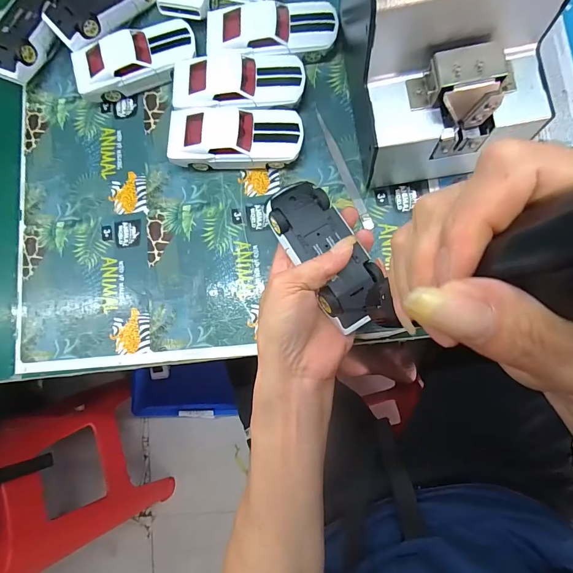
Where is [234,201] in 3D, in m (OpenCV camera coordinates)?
(-0.052, -0.085, 0.355)

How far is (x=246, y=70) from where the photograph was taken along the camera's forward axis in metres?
0.344

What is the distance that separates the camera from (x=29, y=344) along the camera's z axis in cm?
36.4

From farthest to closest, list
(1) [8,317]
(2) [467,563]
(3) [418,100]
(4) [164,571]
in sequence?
(4) [164,571], (1) [8,317], (2) [467,563], (3) [418,100]

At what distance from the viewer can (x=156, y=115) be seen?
1.245 ft

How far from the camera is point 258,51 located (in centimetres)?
34.4

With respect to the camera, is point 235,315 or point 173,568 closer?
point 235,315

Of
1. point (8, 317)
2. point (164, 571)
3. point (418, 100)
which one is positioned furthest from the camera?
point (164, 571)

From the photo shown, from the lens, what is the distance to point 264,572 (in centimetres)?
27.1

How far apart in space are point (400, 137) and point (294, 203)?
0.306 ft

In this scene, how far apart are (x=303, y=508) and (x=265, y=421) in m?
0.079

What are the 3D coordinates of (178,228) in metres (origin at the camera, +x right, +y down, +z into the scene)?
(-0.110, -0.059, 0.360)

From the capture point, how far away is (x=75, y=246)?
1.213ft

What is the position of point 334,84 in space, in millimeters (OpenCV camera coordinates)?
(48, -202, 357)

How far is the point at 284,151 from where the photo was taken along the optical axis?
0.333 m

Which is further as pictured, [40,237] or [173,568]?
[173,568]

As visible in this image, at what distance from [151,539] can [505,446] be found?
3.414 ft

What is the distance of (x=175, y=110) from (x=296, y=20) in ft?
0.486

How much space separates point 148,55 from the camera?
359 mm

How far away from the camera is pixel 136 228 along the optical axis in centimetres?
36.5

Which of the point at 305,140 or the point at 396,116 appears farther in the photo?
the point at 305,140

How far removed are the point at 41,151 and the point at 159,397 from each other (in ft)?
2.734

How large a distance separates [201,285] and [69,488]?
1.209 m
